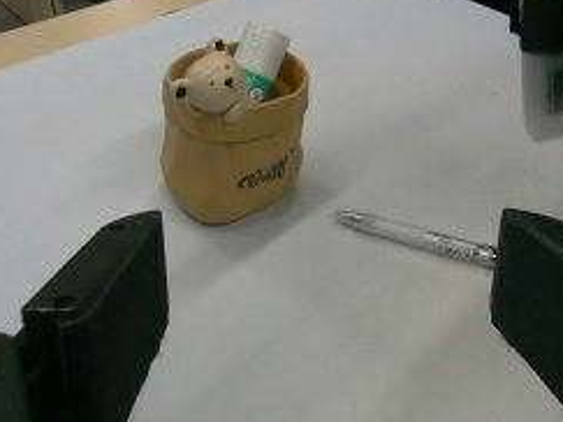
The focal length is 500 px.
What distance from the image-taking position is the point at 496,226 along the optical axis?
0.310 m

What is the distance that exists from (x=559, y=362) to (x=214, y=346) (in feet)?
0.589

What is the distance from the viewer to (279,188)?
292 mm

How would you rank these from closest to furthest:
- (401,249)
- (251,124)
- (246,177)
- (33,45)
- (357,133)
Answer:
(251,124) < (246,177) < (401,249) < (357,133) < (33,45)

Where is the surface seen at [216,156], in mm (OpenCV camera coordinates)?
(-33, -28, 258)

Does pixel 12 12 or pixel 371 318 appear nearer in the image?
pixel 371 318

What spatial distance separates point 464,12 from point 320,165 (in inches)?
12.31

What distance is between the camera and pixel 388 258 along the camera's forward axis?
0.285 metres

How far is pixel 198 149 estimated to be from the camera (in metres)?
0.259

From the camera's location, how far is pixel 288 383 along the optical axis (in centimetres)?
23.0

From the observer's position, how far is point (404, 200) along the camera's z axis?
12.58 inches

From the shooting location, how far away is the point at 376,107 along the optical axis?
0.391 meters

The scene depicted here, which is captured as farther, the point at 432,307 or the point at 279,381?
the point at 432,307

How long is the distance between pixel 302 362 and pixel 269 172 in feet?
0.334

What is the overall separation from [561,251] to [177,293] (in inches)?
8.14

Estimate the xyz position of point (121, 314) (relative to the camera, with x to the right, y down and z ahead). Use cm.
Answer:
(-2.4, 1.6, 7.8)

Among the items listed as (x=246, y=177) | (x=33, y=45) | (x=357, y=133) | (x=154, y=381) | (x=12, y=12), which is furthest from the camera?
(x=12, y=12)

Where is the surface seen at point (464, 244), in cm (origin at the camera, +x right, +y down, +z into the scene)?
(10.4, 1.9, 28.3)

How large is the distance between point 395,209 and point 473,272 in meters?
0.061

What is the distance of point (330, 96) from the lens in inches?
15.64

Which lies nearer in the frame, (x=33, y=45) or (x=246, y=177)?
(x=246, y=177)

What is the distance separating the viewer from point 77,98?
371mm
